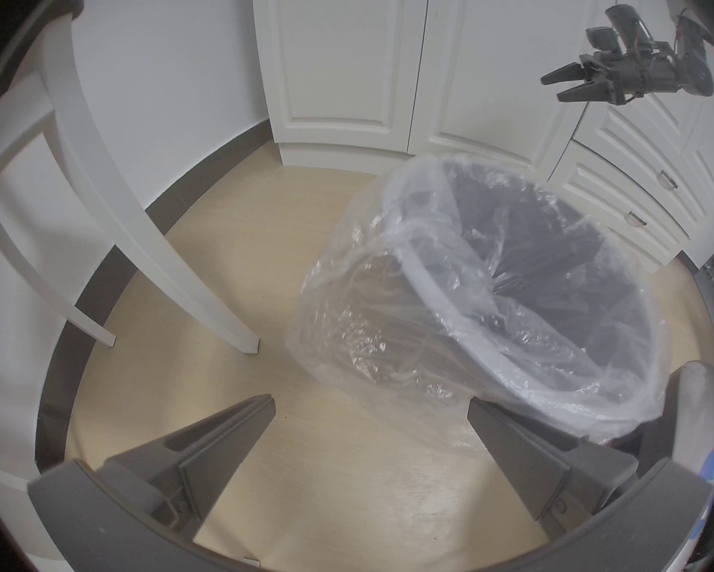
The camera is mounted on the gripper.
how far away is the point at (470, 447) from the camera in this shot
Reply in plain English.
The point at (470, 447) lies at roughly 22.5 cm from the camera.

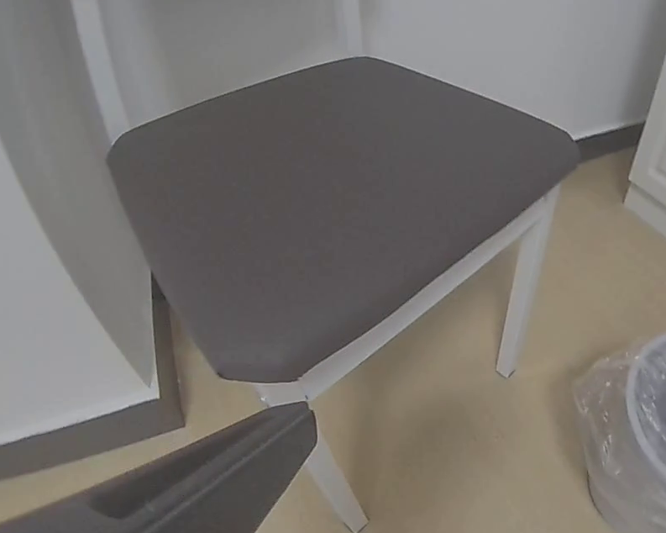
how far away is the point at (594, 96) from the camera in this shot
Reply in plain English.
The point at (594, 96) lies at roughly 94.0 cm from the camera.

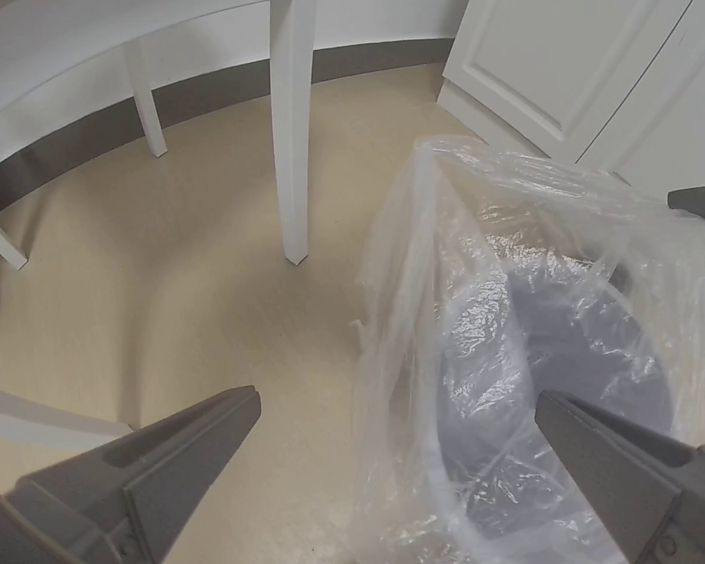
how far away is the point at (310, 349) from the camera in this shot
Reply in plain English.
The point at (310, 349) lies at roughly 40.3 cm from the camera.

